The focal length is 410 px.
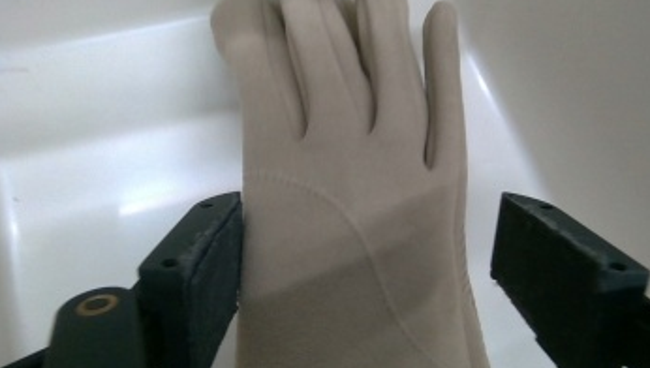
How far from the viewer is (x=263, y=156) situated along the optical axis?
12.0cm

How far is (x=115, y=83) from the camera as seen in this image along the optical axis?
17.3 cm

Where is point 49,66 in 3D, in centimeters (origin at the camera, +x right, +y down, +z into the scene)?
(-11.4, -4.9, 17.2)

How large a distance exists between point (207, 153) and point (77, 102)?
5.7 cm

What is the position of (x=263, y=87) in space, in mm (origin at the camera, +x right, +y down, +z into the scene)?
(-20, -31, 133)

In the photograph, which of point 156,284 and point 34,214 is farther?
point 34,214

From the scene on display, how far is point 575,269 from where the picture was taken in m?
0.073

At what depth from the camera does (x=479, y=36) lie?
19.3 centimetres

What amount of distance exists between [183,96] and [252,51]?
1.99 inches

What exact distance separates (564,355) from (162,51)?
0.180 meters

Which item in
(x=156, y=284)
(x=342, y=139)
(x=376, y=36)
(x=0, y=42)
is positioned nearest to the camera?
(x=156, y=284)

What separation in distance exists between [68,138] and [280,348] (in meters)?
0.130

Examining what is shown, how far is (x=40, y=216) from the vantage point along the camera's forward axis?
0.508ft

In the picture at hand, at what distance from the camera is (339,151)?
0.401 ft

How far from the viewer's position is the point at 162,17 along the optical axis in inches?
7.09

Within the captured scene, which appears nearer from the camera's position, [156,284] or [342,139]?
[156,284]

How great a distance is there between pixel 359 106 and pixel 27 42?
141 mm

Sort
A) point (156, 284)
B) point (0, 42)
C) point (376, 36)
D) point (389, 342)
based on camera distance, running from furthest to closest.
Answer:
1. point (0, 42)
2. point (376, 36)
3. point (389, 342)
4. point (156, 284)

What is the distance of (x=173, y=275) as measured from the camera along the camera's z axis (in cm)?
6.7

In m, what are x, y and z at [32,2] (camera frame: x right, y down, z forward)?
(-0.112, -0.069, 0.160)

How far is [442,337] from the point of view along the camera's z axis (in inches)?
3.79

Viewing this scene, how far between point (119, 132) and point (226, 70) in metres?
0.051
